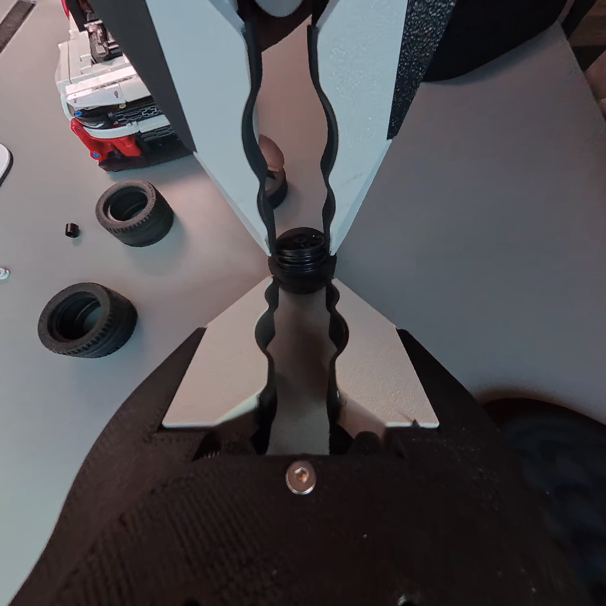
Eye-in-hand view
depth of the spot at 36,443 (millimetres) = 144
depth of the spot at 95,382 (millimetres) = 153
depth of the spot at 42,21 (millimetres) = 302
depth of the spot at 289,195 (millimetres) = 192
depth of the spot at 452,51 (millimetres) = 210
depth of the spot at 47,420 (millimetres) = 147
